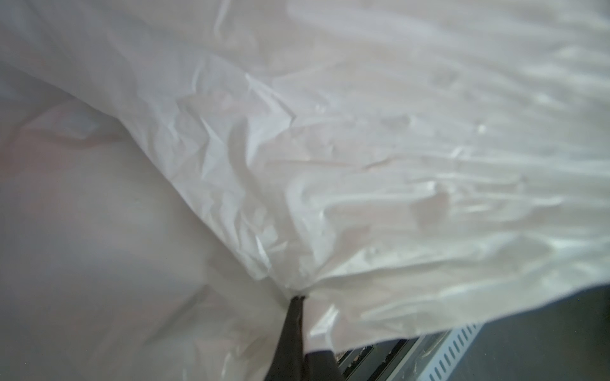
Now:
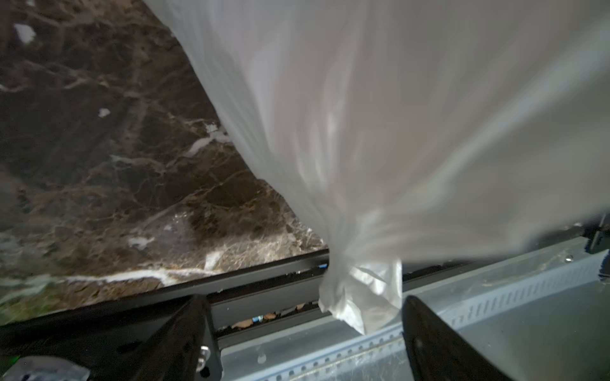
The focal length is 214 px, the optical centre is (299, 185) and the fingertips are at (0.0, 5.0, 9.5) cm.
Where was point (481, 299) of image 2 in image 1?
[429, 370]
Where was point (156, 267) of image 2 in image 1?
out of view
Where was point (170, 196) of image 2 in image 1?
out of view
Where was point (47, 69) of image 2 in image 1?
out of view
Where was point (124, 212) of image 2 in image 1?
out of view
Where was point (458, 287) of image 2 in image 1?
[407, 370]
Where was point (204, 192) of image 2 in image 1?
out of view
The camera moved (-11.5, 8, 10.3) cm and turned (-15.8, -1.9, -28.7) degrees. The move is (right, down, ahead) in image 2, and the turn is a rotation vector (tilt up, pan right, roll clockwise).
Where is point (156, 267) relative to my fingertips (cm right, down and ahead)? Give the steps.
In image 1: out of view, so can't triangulate
Depth ≈ 13.1 cm
Right of the camera ≈ -8.8 cm
Down from the camera ≈ 4.7 cm
From the fingertips = (right, down, depth) - fingertips = (-8.8, 4.7, 13.1) - (0.0, 5.0, 9.5) = (-8.8, -0.3, 3.6) cm
Would the fingertips close on that exact spot? no
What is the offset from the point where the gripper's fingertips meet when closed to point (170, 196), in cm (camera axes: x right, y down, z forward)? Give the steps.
In image 1: out of view, so can't triangulate
Depth ≈ 12.2 cm
Right of the camera = (x - centre x) · depth / focal length = (170 - 299) · 12.2 / 214 = -7.4 cm
Down from the camera = (y - centre y) · depth / focal length = (196 - 185) · 12.2 / 214 = 0.6 cm
From the fingertips = (right, down, depth) - fingertips = (-7.4, 0.6, 12.2) - (0.0, 5.0, 9.5) = (-7.4, -4.4, 2.7) cm
Would the fingertips close on that exact spot? no
